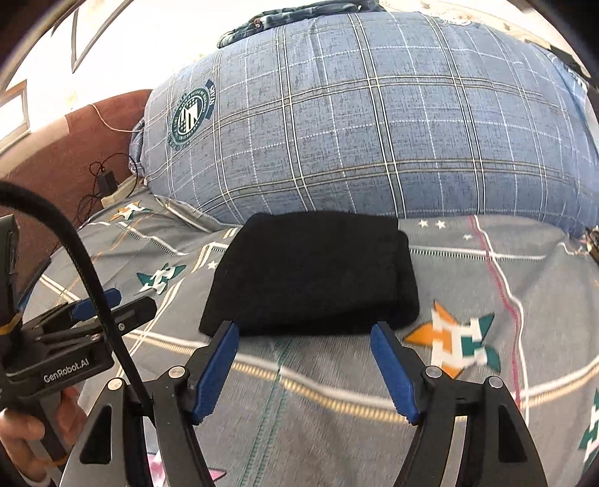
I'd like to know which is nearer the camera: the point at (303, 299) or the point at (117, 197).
point at (303, 299)
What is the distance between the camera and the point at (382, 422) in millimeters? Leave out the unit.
132
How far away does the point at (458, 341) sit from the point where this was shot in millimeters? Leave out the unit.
162
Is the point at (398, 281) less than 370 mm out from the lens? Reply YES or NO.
YES.
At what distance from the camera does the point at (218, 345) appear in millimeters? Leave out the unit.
90
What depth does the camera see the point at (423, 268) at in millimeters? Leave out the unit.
248
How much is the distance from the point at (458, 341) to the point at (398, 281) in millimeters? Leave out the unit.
86
